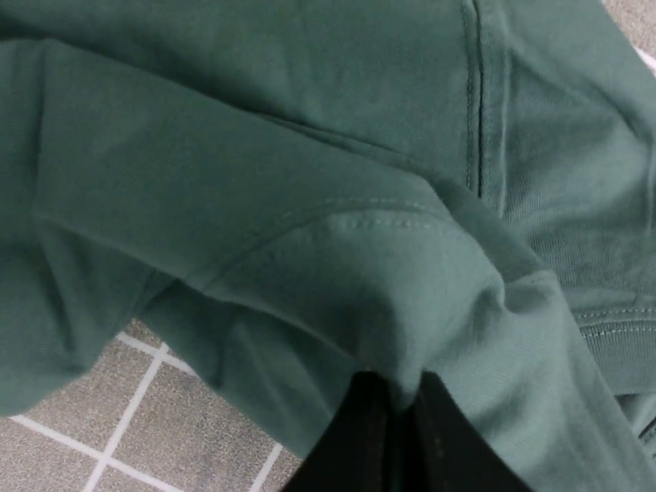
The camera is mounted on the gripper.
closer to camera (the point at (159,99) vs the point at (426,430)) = the point at (426,430)
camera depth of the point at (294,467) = 9 inches
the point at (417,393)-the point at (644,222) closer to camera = the point at (417,393)
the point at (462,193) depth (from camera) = 8 inches
